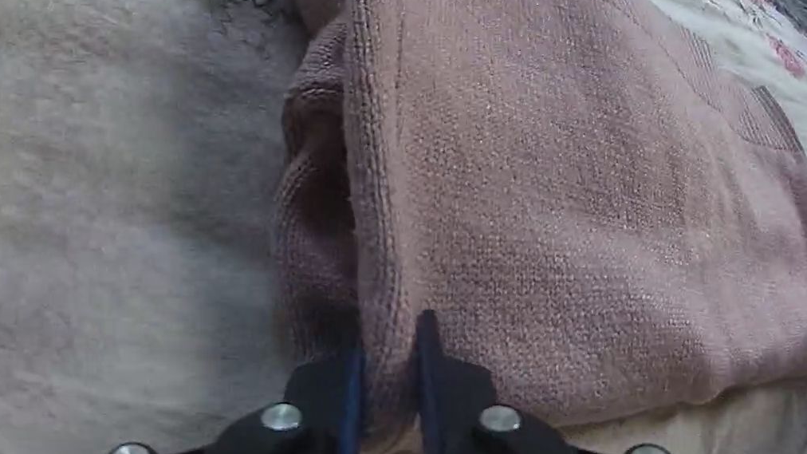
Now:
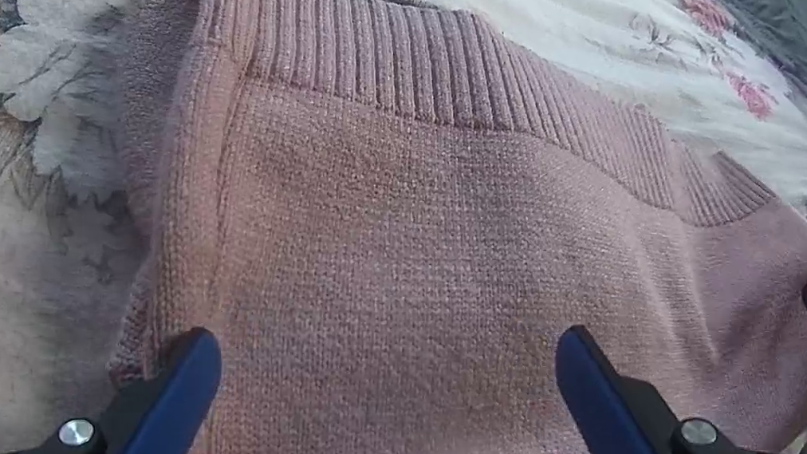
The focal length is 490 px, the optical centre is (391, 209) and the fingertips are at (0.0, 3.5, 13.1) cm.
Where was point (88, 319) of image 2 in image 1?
[246, 82]
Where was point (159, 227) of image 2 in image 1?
out of view
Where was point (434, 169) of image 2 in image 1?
[542, 10]
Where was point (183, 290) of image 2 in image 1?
[371, 31]
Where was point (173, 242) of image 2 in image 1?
[358, 5]
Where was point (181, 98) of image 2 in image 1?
out of view
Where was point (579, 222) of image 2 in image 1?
[653, 73]
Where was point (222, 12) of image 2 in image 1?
out of view
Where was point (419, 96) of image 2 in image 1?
out of view
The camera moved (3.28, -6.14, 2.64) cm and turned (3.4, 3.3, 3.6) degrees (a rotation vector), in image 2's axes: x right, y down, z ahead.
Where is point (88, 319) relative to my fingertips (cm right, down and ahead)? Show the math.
Same point in image 1: (246, 82)
Lens distortion: too large to triangulate
Depth by eye ~ 12.3 cm
Right of the camera ~ -9.0 cm
Down from the camera ~ 3.3 cm
Offset = (right, down, depth) - fingertips = (-9.0, 3.3, 12.3) - (0.0, 3.5, 13.1) = (-9.0, -0.2, -0.8) cm
Between the fingers? no
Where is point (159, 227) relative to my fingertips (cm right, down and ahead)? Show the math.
Same point in image 1: out of view, so can't triangulate
Depth by eye ~ 11.8 cm
Right of the camera ~ -6.0 cm
Down from the camera ~ 0.5 cm
Offset = (right, down, depth) - fingertips = (-6.0, 0.5, 11.8) - (0.0, 3.5, 13.1) = (-6.0, -3.0, -1.3) cm
Between the fingers? no
